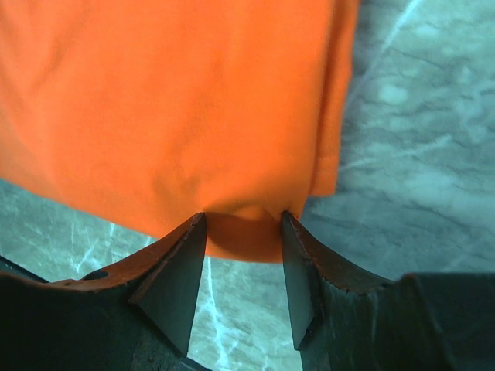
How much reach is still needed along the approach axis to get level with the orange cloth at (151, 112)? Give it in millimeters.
About 44 millimeters.
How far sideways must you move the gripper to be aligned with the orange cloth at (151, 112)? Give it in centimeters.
About 4.6 centimeters to the left, I think.
